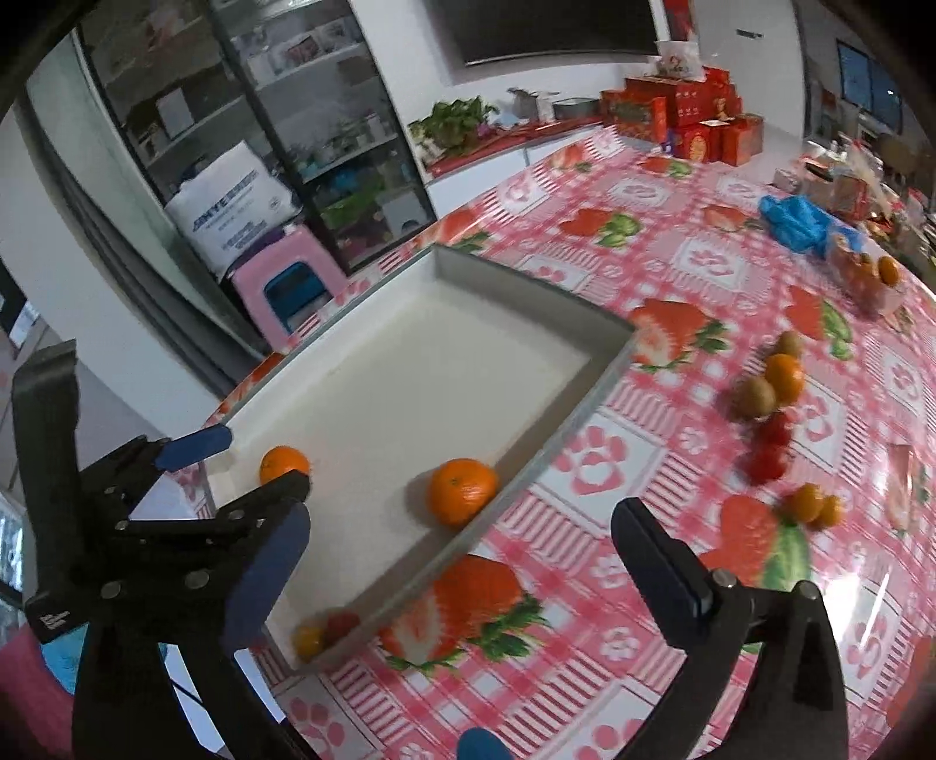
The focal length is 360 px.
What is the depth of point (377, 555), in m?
0.20
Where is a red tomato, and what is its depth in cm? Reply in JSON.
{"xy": [765, 437], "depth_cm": 16.8}
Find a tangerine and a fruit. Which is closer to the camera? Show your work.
Tangerine: pixel (278, 460), depth ≈ 21.8 cm
Fruit: pixel (463, 486), depth ≈ 17.7 cm
Comparison: 17.7 < 21.8
Closer: fruit
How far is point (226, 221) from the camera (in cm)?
76.9
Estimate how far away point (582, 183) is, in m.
0.41
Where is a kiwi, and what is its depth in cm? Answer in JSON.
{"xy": [755, 399], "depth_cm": 16.8}
